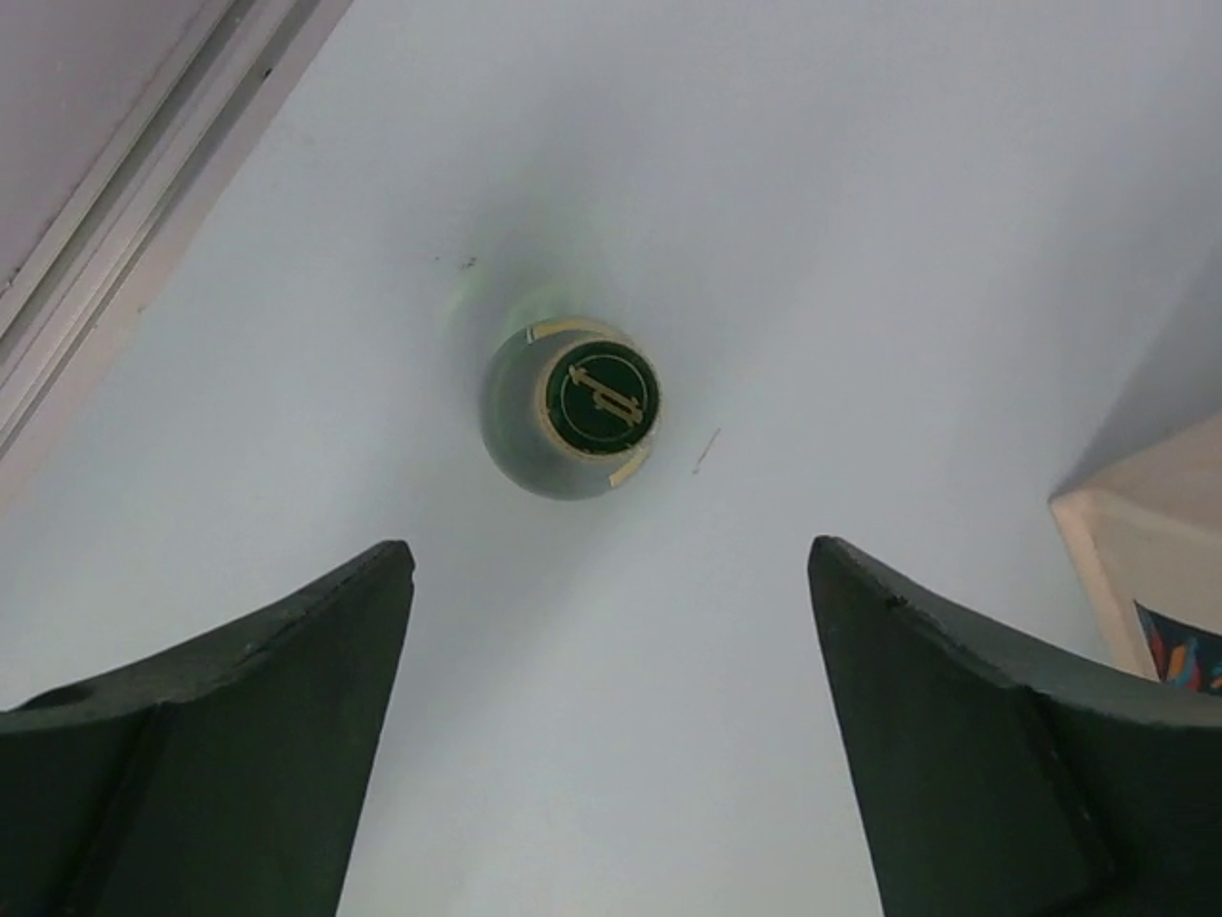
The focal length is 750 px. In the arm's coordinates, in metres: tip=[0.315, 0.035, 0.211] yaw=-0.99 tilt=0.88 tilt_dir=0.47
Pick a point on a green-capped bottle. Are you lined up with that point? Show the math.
Green-capped bottle: pixel (569, 405)
Where the gripper would land if it went straight down: (560, 497)
Gap right in the picture ≈ -0.007 m
Gap up in the picture ≈ 0.030 m
Picture right, in the arm's axes = (cos(yaw), sin(yaw)) = (cos(-0.99), sin(-0.99)) = (0.549, -0.836)
Picture up, in the arm's axes = (-sin(yaw), cos(yaw)) = (0.836, 0.549)
Move = gap right × picture right + gap up × picture up = -0.007 × (0.549, -0.836) + 0.030 × (0.836, 0.549) = (0.021, 0.022) m
Target = tip + move = (0.315, 0.035) + (0.021, 0.022) = (0.336, 0.057) m
Distance to move = √(0.021² + 0.022²) = 0.030 m
Lined up (within 0.02 m)? 0.030 ≥ 0.02, so no
